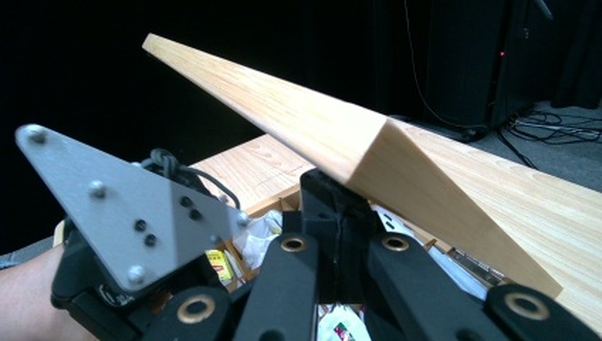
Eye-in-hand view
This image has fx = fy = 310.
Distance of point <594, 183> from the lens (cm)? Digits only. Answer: 133.5
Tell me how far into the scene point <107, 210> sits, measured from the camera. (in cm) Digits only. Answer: 11.5
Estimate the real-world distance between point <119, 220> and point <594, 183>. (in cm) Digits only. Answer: 181.6
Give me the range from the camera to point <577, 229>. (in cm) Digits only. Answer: 32.8
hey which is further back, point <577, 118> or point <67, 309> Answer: point <577, 118>
